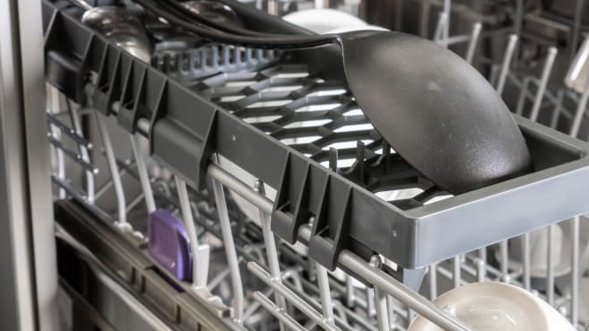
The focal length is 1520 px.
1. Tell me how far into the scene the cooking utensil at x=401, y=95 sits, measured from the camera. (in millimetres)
797 mm, roughly.
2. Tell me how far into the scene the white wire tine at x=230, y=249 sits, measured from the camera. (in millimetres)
913 mm, roughly.
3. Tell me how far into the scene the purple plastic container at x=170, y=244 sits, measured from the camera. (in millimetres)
982 mm, roughly.
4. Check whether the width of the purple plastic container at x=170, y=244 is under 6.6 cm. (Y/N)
Y.
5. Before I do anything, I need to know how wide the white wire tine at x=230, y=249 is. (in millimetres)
Close to 5 mm.
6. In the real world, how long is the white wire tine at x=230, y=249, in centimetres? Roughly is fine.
Probably 10 cm.
